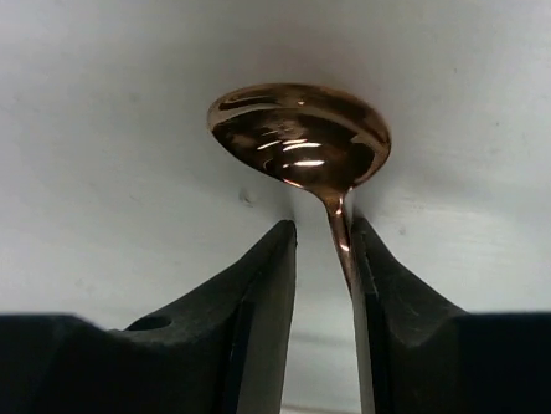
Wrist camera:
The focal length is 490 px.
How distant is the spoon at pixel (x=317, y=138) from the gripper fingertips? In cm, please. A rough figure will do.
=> roughly 4 centimeters
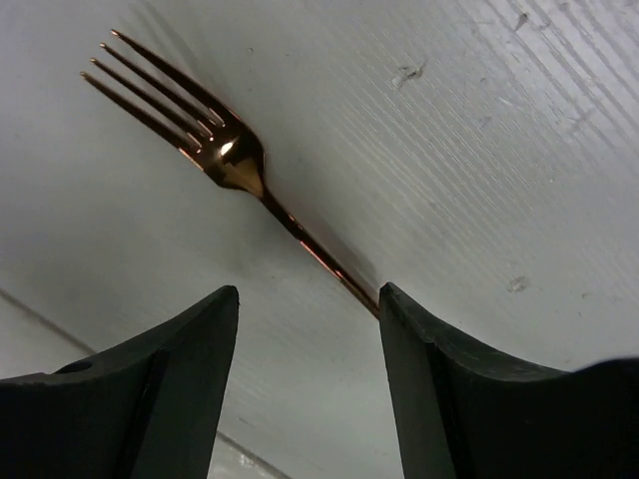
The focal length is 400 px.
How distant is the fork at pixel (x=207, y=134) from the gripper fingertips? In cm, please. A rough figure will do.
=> roughly 7 centimeters
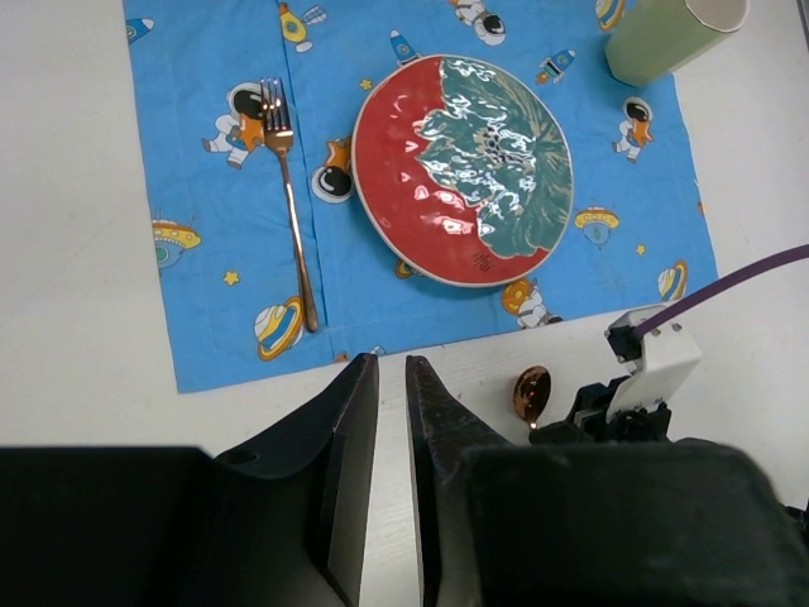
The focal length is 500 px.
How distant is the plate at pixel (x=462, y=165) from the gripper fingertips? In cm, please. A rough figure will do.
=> roughly 35 centimeters
